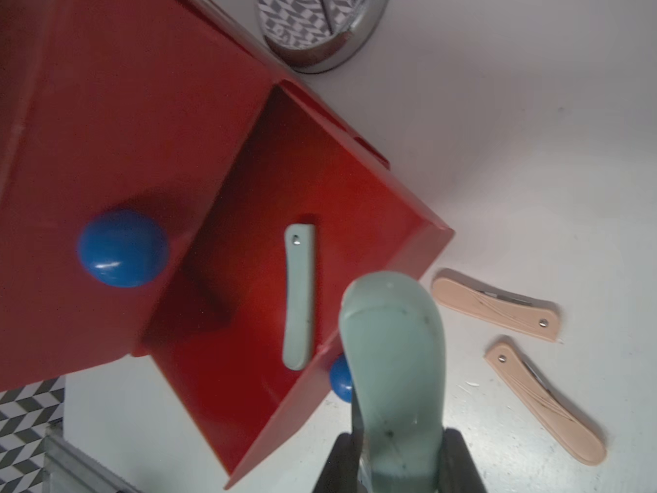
Query: So which is further, the surface at (109, 293) or the surface at (398, 452)?
Result: The surface at (109, 293).
Query: At what distance from the camera does the surface at (579, 175) appear (inches)?
Result: 8.5 in.
Query: From this vantage point, how far off is the surface at (100, 176) (inches)?
Result: 5.8 in.
Query: Estimate how far from the lens the surface at (571, 377) is. In inches, please.
Result: 8.5 in.
Query: I'd like the distance from the camera to the surface at (411, 366). In inches, please.
Result: 2.7 in.
